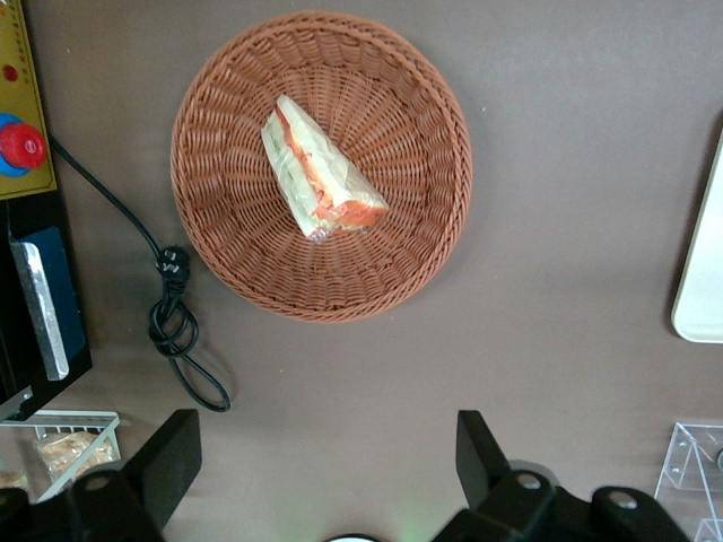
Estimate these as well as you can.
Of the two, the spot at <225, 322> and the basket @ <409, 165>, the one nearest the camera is the basket @ <409, 165>.
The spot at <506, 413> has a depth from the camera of 554 millimetres.
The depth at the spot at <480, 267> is 493 millimetres.
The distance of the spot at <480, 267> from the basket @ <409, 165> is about 141 millimetres.
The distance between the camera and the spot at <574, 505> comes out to 103 millimetres.
